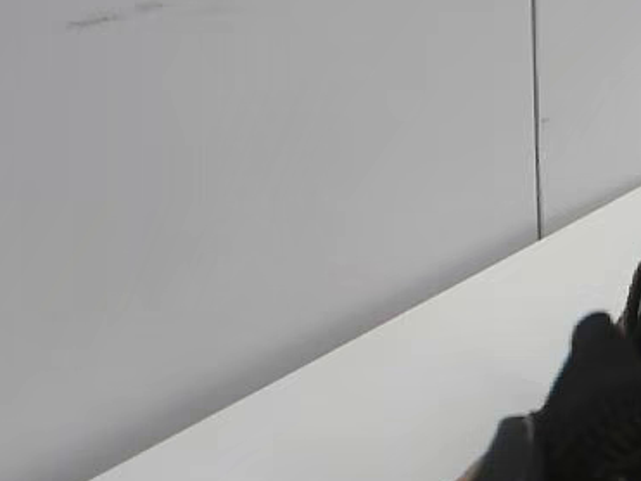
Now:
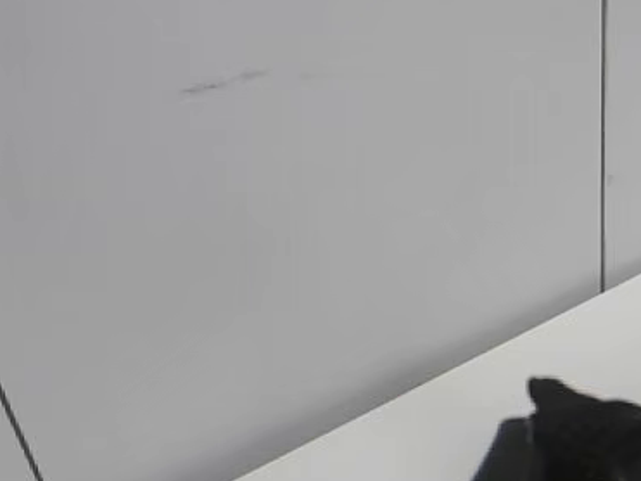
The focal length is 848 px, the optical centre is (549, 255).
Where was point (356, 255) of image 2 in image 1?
[276, 204]
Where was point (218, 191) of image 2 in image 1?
[117, 135]
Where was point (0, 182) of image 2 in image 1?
out of view
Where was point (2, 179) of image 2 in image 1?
out of view
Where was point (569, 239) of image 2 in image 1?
[502, 186]
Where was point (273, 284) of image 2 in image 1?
[185, 237]
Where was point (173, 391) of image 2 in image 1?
[79, 355]
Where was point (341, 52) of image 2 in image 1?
out of view
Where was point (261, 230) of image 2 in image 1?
[169, 179]
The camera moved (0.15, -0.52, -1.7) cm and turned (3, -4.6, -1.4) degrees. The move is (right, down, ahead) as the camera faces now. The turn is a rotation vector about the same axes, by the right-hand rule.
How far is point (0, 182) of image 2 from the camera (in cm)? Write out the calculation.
Same point in image 1: out of view, so can't triangulate
Estimated depth ≈ 34.0 cm
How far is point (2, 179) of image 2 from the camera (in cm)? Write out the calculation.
Same point in image 1: out of view, so can't triangulate
Estimated depth ≈ 34.0 cm
